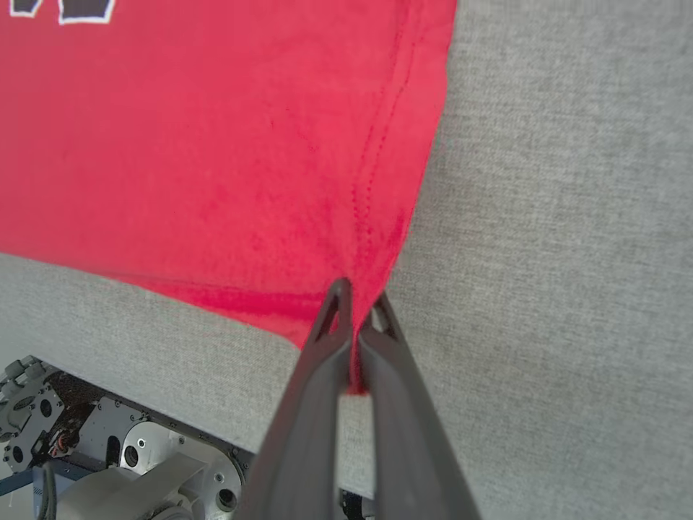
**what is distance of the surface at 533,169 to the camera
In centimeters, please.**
~12.2 cm

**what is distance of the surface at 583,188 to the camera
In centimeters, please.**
~11.8 cm

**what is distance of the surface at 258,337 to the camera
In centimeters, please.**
~15.4 cm

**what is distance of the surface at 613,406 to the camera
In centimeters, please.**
~11.9 cm

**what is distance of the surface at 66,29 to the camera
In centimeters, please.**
~15.3 cm

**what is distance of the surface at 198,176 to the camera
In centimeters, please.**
~14.4 cm

